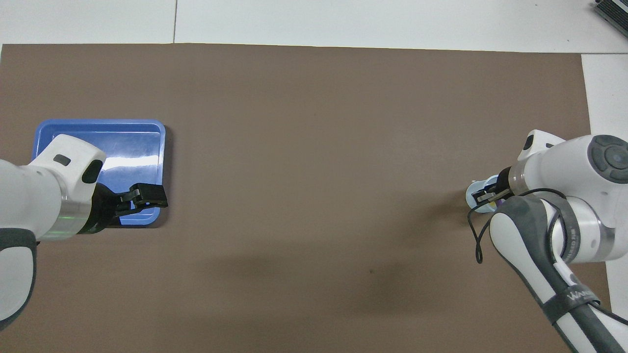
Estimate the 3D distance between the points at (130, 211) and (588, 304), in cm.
62.4
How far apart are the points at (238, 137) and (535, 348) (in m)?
0.916
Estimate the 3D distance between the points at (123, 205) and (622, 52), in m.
1.284
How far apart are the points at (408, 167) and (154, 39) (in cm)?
78.1
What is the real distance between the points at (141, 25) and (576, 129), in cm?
122.7
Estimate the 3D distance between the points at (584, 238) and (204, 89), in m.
0.871
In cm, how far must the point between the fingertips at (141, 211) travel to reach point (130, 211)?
8.3
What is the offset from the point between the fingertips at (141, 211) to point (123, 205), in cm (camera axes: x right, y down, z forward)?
2.6, -1.9, -10.1
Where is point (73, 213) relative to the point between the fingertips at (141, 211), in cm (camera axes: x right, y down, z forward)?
2.0, -1.8, -19.8
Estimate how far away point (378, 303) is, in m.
0.841
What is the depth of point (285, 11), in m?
0.950
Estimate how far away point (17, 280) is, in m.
0.334
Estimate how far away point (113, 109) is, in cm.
89.6
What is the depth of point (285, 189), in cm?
88.2
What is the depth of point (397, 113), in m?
0.918
